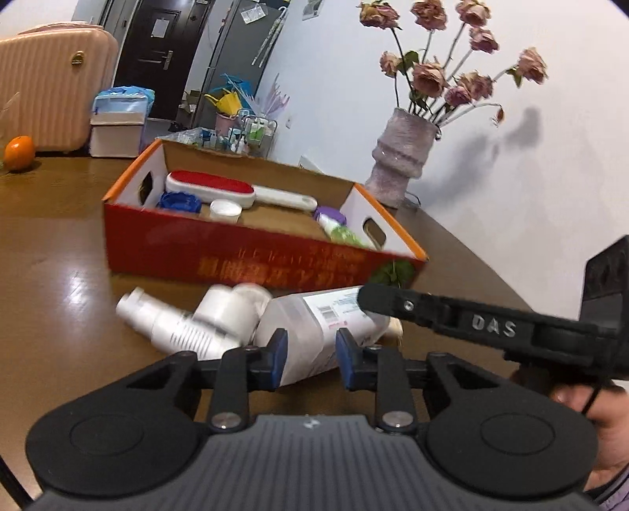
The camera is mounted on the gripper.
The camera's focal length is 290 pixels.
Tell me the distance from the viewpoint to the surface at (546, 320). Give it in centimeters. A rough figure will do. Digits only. 10
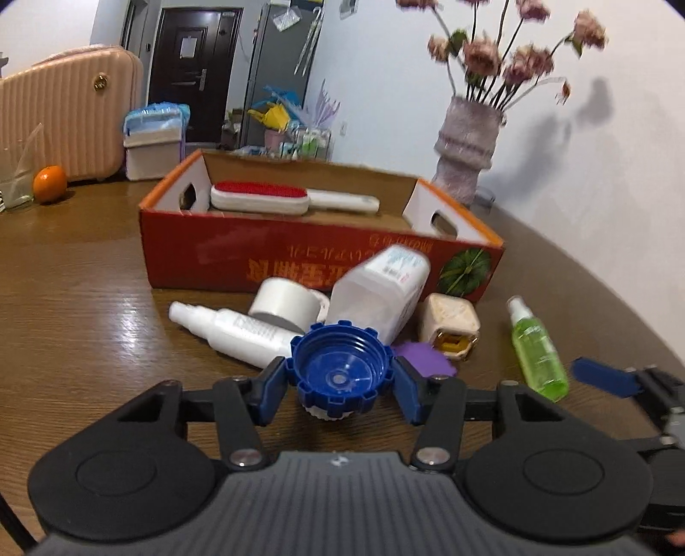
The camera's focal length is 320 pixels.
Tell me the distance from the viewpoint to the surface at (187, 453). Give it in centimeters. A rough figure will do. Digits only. 6
